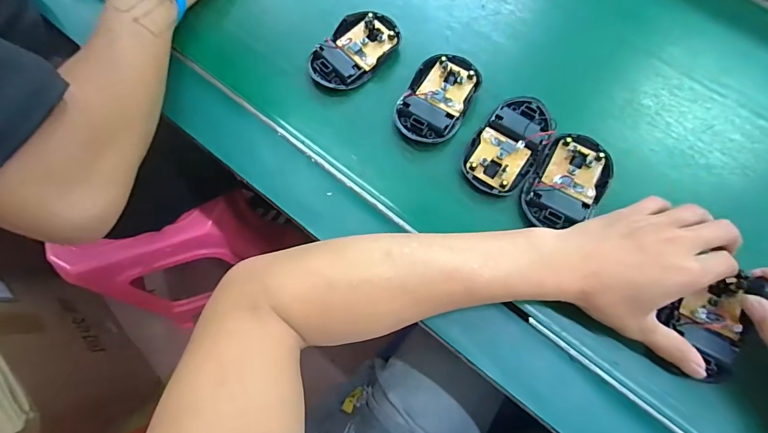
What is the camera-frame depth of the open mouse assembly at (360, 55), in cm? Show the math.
Edge pixels: (388, 16), (320, 85)
Actual span parallel to the image plane ~ 9.2 cm
Span in the image = sqrt((388 - 320)**2 + (85 - 16)**2) = 97 px
Focal length ~ 410 px
Distance from the camera = focal length * actual span / span in the image = 410 * 9.2 / 97 = 38.9 cm
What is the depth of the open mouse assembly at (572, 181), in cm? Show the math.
Edge pixels: (588, 136), (538, 227)
Actual span parallel to the image plane ~ 8.8 cm
Span in the image = sqrt((588 - 538)**2 + (227 - 136)**2) = 104 px
Distance from the camera = focal length * actual span / span in the image = 410 * 8.8 / 104 = 34.7 cm
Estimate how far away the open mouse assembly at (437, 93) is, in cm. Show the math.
Edge pixels: (458, 55), (414, 140)
Actual span parallel to the image plane ~ 8.9 cm
Span in the image = sqrt((458 - 414)**2 + (140 - 55)**2) = 96 px
Distance from the camera = focal length * actual span / span in the image = 410 * 8.9 / 96 = 38.0 cm
